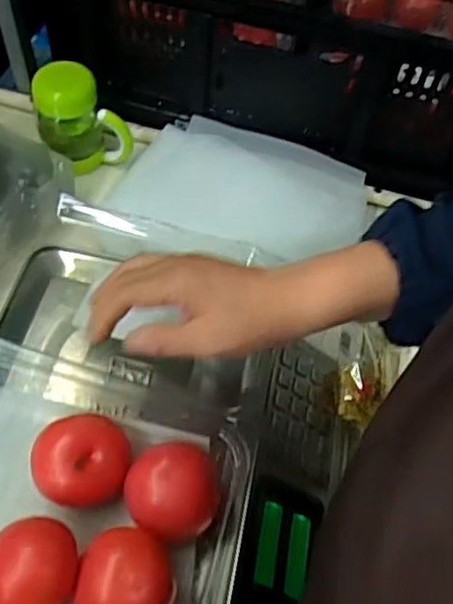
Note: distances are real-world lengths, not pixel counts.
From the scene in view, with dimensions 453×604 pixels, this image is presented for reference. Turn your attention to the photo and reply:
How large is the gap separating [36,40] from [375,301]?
820mm

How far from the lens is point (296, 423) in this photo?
59.0 centimetres

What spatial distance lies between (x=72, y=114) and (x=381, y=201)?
39.6cm

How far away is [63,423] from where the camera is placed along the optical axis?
46.5 centimetres

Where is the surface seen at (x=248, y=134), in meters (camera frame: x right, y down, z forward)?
(0.028, -0.216, 0.811)

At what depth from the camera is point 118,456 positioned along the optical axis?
457 millimetres

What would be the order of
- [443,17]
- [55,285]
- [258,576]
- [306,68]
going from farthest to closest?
1. [443,17]
2. [306,68]
3. [55,285]
4. [258,576]

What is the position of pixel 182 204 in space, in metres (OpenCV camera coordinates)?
(-0.055, -0.124, 0.805)

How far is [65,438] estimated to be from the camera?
1.498ft

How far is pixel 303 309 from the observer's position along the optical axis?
41.8 centimetres

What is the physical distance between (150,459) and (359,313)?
6.92 inches

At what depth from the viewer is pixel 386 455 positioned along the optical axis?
35.6cm

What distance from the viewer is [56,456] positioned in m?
0.44

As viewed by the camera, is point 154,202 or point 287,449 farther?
point 154,202

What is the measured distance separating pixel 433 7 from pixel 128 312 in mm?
705

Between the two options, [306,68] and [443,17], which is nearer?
[306,68]

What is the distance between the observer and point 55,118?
0.73 meters

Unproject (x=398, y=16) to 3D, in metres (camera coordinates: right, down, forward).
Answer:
(0.236, -0.392, 0.865)

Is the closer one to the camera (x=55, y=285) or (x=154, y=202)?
(x=55, y=285)

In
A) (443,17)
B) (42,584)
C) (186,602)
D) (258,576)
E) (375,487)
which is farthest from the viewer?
(443,17)

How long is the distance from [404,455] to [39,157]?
0.57 m

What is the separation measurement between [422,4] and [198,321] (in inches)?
27.18

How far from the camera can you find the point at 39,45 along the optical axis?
3.311 feet
